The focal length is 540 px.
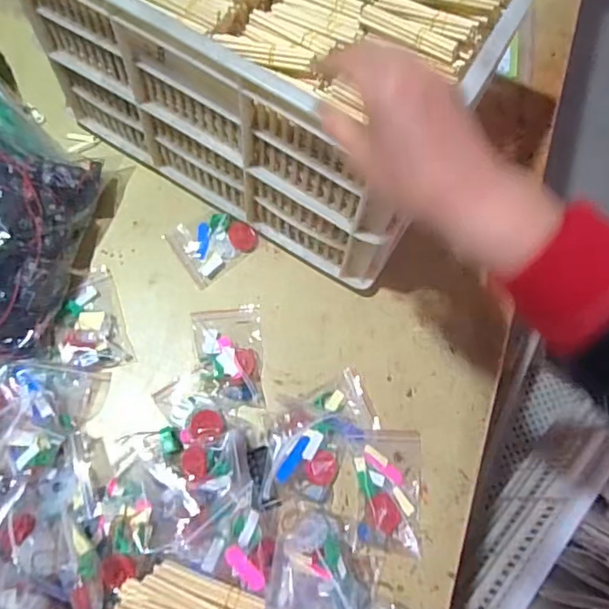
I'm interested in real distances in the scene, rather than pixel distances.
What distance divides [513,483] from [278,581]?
21.24 inches

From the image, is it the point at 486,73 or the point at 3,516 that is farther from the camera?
the point at 3,516

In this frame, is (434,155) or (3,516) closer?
(434,155)

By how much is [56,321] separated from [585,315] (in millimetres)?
526

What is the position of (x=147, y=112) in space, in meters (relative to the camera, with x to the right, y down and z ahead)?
(-0.168, -0.206, 0.550)

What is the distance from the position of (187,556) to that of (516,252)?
0.41 meters

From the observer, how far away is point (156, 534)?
53.0cm

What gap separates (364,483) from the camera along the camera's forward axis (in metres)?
0.57

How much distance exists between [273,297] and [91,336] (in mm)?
205

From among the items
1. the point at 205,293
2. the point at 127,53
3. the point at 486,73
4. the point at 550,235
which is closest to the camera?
the point at 550,235

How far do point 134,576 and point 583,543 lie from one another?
600mm

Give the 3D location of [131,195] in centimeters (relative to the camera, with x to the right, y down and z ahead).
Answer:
(-21.9, -14.1, 66.7)

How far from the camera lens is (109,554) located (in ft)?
1.70

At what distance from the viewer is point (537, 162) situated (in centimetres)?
70.0

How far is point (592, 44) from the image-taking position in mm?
1519

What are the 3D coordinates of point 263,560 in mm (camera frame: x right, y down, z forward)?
(-39, 232, 535)

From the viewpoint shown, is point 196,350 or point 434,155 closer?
point 434,155

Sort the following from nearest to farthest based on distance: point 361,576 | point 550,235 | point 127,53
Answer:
1. point 550,235
2. point 127,53
3. point 361,576

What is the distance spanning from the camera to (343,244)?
552mm

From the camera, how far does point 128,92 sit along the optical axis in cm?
53.9

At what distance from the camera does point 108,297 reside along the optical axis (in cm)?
62.7

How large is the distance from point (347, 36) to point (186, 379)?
39.4 centimetres

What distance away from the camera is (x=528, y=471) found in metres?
0.92
